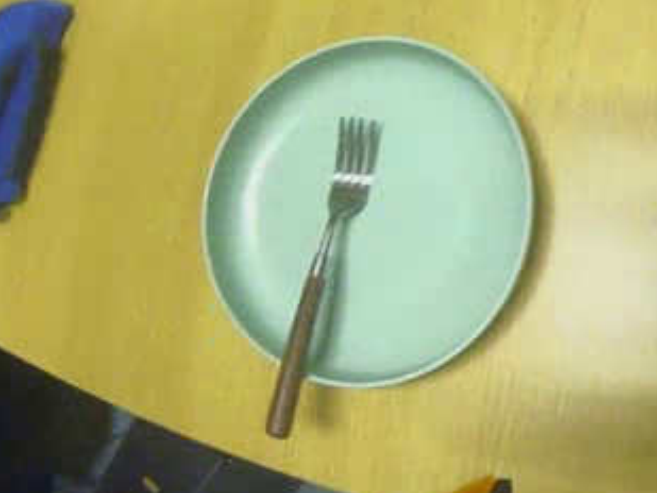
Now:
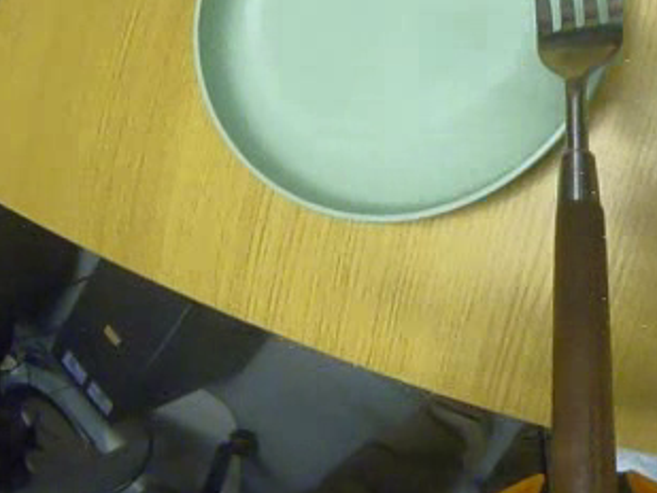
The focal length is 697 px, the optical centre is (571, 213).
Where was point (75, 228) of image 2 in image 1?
[112, 391]
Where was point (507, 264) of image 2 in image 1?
[473, 415]
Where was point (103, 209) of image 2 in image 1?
[136, 376]
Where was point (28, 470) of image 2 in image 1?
out of view
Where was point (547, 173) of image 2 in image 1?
[496, 341]
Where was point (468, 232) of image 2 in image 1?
[441, 391]
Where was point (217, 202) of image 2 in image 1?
[237, 372]
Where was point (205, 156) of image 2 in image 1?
[222, 333]
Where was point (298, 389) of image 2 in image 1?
out of view
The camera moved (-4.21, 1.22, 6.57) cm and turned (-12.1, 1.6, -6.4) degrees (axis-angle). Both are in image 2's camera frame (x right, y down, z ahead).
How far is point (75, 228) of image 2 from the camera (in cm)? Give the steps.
In image 1: (112, 391)
Lens distortion: too large to triangulate
Depth ≈ 34.3 cm
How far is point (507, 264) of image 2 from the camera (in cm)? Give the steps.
In image 1: (473, 415)
Lens distortion: too large to triangulate
Depth ≈ 30.2 cm
